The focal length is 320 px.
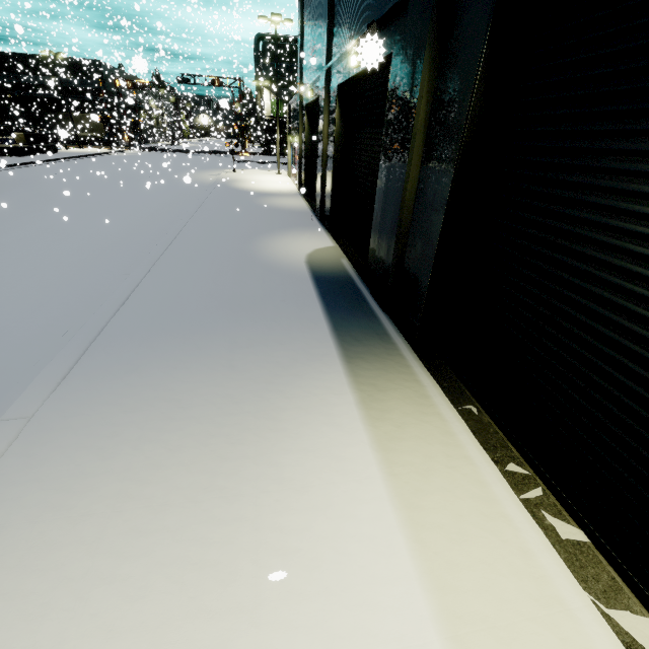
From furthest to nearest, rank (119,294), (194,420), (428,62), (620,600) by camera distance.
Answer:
(119,294) > (428,62) > (194,420) > (620,600)

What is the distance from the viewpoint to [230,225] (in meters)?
11.8

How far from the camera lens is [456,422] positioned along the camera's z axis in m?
3.96

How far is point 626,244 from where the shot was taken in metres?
2.58

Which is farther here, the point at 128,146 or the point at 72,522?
the point at 128,146

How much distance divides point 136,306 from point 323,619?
5754 millimetres

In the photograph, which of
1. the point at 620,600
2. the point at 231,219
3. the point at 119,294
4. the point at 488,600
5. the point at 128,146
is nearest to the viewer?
the point at 488,600

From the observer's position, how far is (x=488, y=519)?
2965mm

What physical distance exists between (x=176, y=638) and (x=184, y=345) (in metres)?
3.64

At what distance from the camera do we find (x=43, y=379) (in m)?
4.21

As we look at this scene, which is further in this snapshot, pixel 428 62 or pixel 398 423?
pixel 428 62

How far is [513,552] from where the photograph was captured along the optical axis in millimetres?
2723

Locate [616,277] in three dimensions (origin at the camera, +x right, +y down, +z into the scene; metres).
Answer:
(2.39, -0.39, 2.66)

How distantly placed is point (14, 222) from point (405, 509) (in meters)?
15.7

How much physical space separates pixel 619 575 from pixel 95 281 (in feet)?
32.2

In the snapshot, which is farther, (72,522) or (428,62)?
(428,62)

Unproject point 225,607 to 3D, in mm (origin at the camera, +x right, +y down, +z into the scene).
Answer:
(-706, 2025, 2318)

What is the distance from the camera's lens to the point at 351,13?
8352 mm

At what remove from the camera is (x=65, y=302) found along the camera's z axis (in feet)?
21.9

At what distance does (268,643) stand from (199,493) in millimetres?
1305

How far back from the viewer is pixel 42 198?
15.6m

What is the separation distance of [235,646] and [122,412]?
2703 mm

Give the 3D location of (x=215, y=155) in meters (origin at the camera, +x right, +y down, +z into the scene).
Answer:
(-15.77, -24.42, 46.94)
